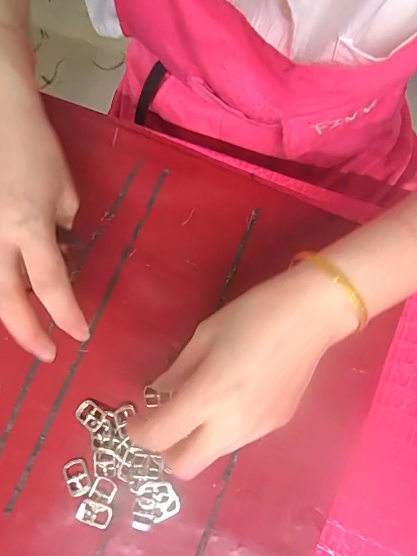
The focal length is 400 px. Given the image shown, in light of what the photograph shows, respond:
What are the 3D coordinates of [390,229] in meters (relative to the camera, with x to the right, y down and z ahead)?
(0.096, -0.026, 0.212)

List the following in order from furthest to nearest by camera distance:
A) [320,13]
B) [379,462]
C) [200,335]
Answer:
[379,462], [320,13], [200,335]

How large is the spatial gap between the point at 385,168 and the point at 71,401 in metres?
0.419

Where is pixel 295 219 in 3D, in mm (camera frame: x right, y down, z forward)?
(66, -44, 304)

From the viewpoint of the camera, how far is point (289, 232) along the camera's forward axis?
0.301m

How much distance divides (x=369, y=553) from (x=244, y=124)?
1.145 feet

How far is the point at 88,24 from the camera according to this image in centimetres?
124.1

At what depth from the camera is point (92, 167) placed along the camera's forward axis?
0.979 feet

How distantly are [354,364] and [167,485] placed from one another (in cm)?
14.3

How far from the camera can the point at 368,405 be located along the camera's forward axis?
272 mm

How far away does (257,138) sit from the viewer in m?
0.383

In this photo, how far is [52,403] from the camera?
0.259 m

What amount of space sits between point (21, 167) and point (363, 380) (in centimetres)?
24.8

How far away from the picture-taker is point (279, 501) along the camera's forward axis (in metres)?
0.247

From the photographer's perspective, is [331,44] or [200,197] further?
[200,197]

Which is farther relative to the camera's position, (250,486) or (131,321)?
(131,321)

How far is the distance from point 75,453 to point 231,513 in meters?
0.103

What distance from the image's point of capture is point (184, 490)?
0.808 ft

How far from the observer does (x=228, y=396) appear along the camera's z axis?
0.186 m

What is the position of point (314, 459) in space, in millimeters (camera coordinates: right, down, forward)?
(67, 116, 256)

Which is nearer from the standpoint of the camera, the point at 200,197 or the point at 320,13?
the point at 320,13

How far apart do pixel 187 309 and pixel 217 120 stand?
0.199m

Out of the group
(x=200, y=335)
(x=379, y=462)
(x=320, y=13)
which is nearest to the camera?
(x=200, y=335)
